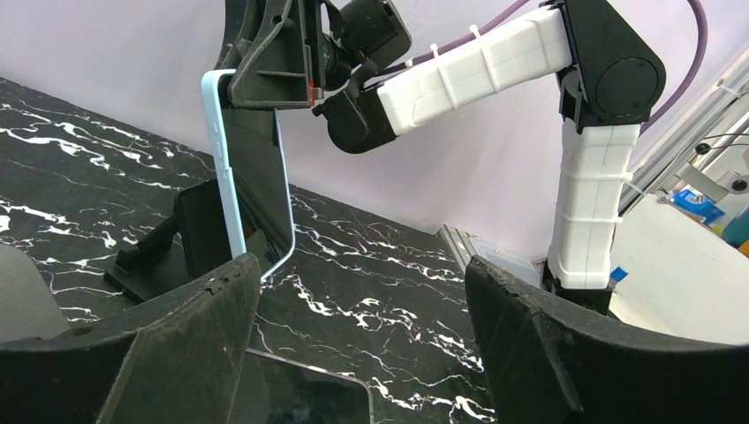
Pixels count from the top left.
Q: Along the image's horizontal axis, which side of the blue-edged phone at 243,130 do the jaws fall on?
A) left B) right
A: B) right
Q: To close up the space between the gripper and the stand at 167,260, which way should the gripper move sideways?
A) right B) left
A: B) left
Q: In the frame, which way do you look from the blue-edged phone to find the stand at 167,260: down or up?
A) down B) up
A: A) down
